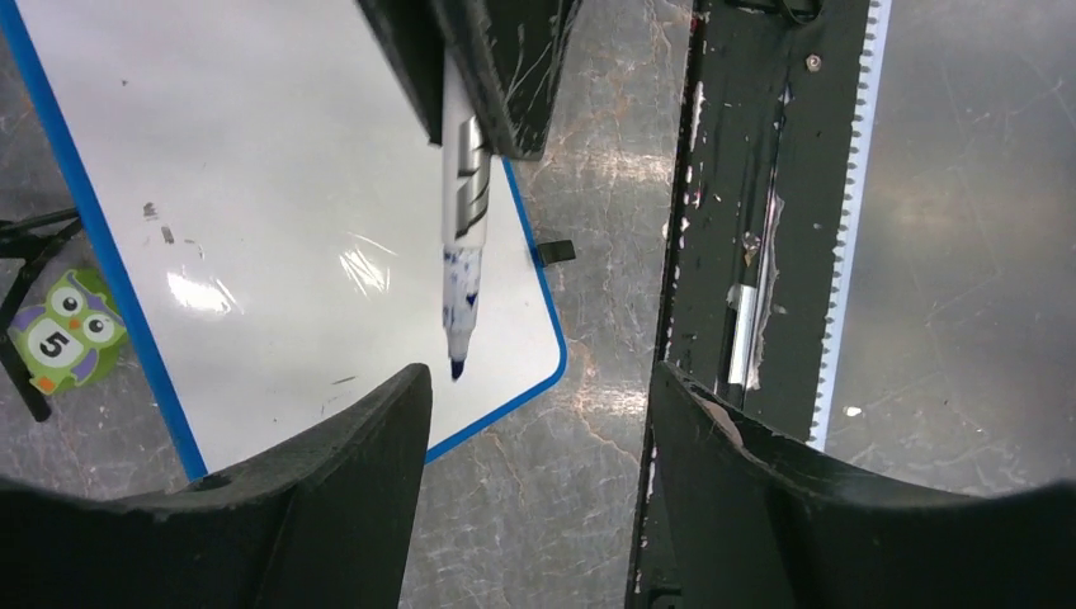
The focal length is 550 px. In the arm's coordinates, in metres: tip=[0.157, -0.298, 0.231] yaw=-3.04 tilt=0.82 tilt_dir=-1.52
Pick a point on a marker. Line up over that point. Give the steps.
Marker: pixel (465, 155)
Going straight down, the gripper lands at: (525, 318)
Offset right in the picture ~ -0.016 m
Offset up in the picture ~ 0.052 m
Picture right, in the arm's axes = (cos(yaw), sin(yaw)) = (cos(-3.04), sin(-3.04)) = (-0.995, -0.101)
Picture up, in the arm's axes = (-sin(yaw), cos(yaw)) = (0.101, -0.995)
Move = offset right * picture right + offset up * picture up = -0.016 * (-0.995, -0.101) + 0.052 * (0.101, -0.995) = (0.021, -0.050) m
Goal = tip + move = (0.157, -0.298) + (0.021, -0.050) = (0.178, -0.348) m
Length of the move = sqrt(0.021**2 + (-0.050)**2) = 0.054 m
Already lined up (within 0.02 m)? 0.054 >= 0.02, so no
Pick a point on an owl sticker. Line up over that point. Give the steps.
Owl sticker: pixel (69, 330)
Going straight down, the gripper lands at: (525, 318)
Offset right in the picture ~ -0.275 m
Offset up in the picture ~ -0.005 m
Picture right, in the arm's axes = (cos(yaw), sin(yaw)) = (cos(-3.04), sin(-3.04)) = (-0.995, -0.101)
Picture up, in the arm's axes = (-sin(yaw), cos(yaw)) = (0.101, -0.995)
Move = offset right * picture right + offset up * picture up = -0.275 * (-0.995, -0.101) + (-0.005) * (0.101, -0.995) = (0.273, 0.033) m
Goal = tip + move = (0.157, -0.298) + (0.273, 0.033) = (0.430, -0.265) m
Length of the move = sqrt(0.273**2 + 0.033**2) = 0.275 m
Already lined up (within 0.02 m)? 0.275 >= 0.02, so no
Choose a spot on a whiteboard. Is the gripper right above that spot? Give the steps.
Whiteboard: pixel (248, 157)
Going straight down, the gripper lands at: (525, 318)
Offset right in the picture ~ -0.118 m
Offset up in the picture ~ 0.076 m
Picture right, in the arm's axes = (cos(yaw), sin(yaw)) = (cos(-3.04), sin(-3.04)) = (-0.995, -0.101)
Picture up, in the arm's axes = (-sin(yaw), cos(yaw)) = (0.101, -0.995)
Move = offset right * picture right + offset up * picture up = -0.118 * (-0.995, -0.101) + 0.076 * (0.101, -0.995) = (0.125, -0.064) m
Goal = tip + move = (0.157, -0.298) + (0.125, -0.064) = (0.282, -0.362) m
Length of the move = sqrt(0.125**2 + (-0.064)**2) = 0.140 m
Lined up (within 0.02 m)? 0.140 >= 0.02, so no
